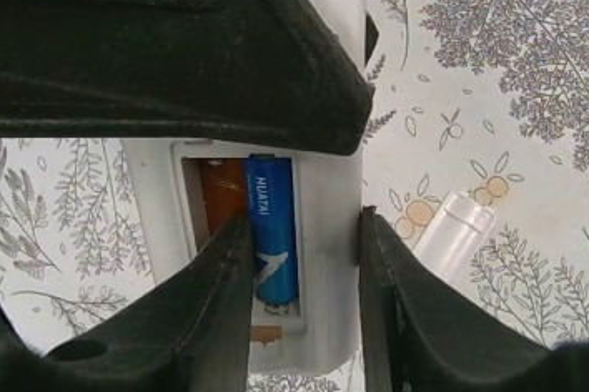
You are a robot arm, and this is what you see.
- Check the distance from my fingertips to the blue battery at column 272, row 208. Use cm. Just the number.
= 2.0
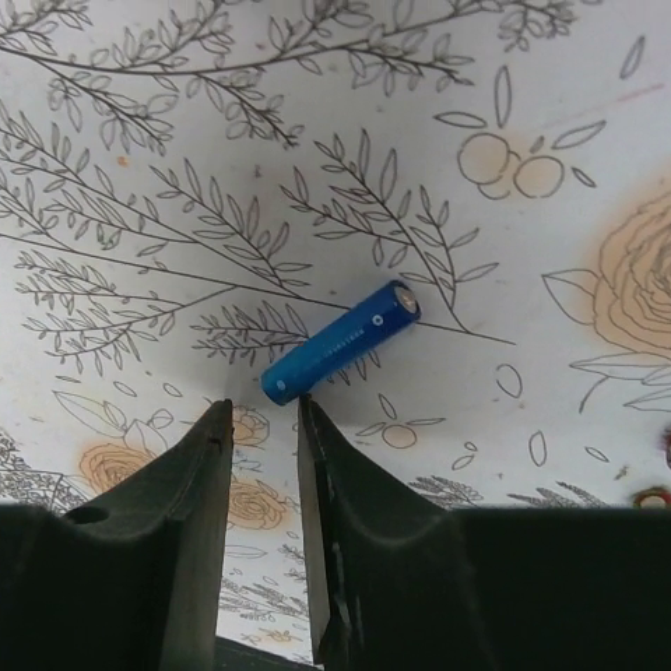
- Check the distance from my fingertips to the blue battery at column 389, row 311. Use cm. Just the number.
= 4.8
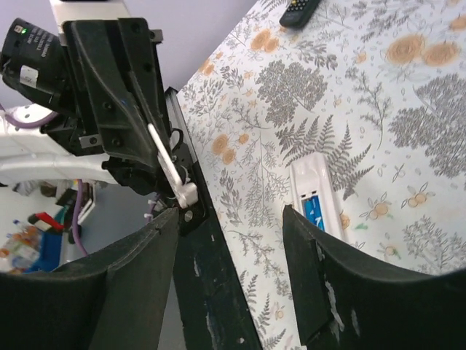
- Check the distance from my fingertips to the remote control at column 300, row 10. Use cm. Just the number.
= 44.1
